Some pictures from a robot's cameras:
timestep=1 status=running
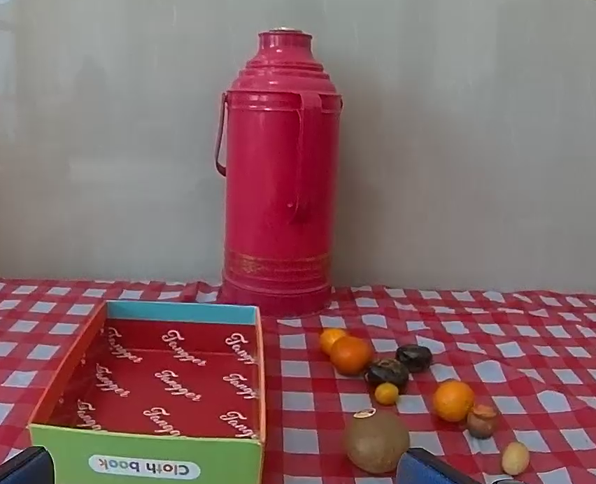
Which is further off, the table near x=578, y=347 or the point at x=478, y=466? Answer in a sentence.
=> The table near x=578, y=347 sits farther back.
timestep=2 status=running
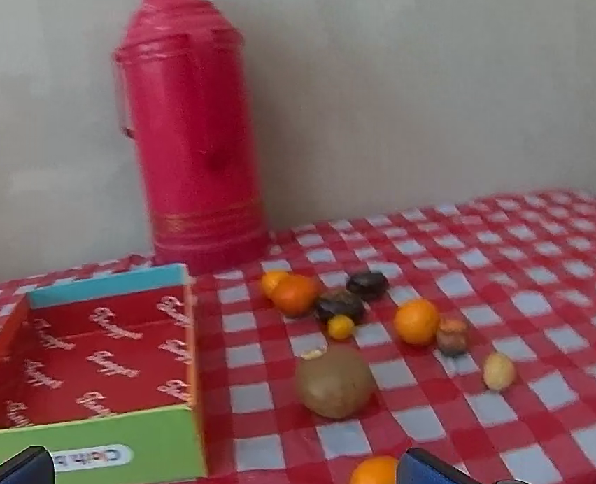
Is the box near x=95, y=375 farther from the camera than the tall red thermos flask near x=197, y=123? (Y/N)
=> N
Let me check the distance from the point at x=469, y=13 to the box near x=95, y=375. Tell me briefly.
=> Around 72.0 cm, point to point.
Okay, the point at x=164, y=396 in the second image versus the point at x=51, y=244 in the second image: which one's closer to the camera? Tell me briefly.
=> Should be the point at x=164, y=396 in the second image.
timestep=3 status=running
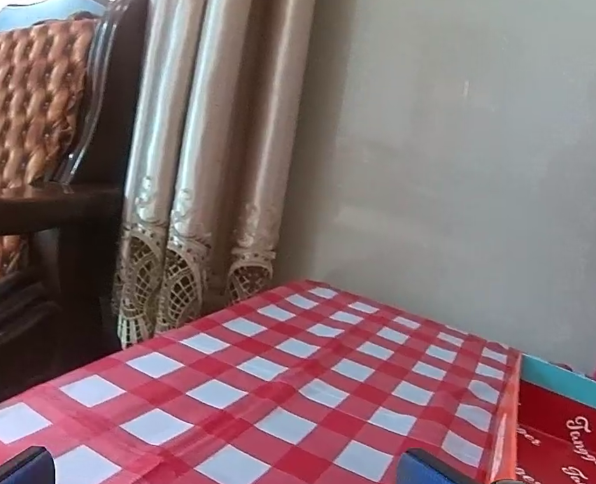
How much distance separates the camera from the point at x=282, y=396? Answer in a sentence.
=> The camera is 35.4 cm from the point at x=282, y=396.
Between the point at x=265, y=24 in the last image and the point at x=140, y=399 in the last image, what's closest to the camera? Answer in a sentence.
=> The point at x=140, y=399 in the last image is the nearer one.
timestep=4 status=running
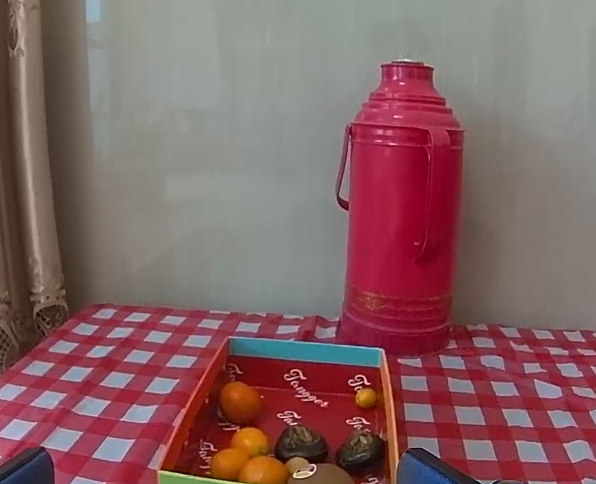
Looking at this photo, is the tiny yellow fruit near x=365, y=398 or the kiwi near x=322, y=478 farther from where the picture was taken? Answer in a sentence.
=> The tiny yellow fruit is farther.
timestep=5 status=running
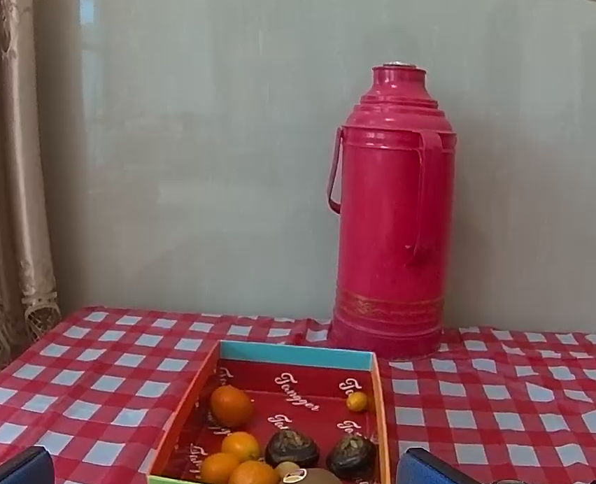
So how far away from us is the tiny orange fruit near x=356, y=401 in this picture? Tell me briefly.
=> 50.5 cm or so.
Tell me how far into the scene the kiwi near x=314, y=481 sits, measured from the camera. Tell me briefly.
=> 33.9 cm.
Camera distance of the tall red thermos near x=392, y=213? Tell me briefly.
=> 60.1 cm, roughly.
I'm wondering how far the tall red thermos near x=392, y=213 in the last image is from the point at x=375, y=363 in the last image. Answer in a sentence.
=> I get 18.4 cm.
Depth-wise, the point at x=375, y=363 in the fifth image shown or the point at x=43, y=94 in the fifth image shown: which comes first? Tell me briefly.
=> The point at x=375, y=363 in the fifth image shown.
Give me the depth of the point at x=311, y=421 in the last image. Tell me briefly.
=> Depth: 48.7 cm.
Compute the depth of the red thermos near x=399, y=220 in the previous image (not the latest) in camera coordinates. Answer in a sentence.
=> I'd estimate 60.3 cm.
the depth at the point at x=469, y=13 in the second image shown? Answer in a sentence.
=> It's roughly 72.6 cm from the lens.
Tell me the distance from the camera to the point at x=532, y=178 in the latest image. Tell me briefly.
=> Maybe 72.4 cm.
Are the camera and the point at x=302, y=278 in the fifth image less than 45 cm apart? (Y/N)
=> N
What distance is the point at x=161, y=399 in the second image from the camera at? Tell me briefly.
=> 37.4 cm or so.
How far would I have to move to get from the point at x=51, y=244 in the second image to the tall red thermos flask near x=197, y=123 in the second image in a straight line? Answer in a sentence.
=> They're about 32.1 cm apart.
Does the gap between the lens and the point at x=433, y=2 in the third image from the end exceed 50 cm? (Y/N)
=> Y
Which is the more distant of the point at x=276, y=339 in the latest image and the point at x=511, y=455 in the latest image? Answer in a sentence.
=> That's the point at x=276, y=339 in the latest image.
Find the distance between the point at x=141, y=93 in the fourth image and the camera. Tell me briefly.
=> 75.9 cm.
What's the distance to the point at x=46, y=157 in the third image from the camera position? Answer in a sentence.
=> The depth is 69.3 cm.
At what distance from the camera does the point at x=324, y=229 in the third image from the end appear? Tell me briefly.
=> Approximately 73.3 cm.
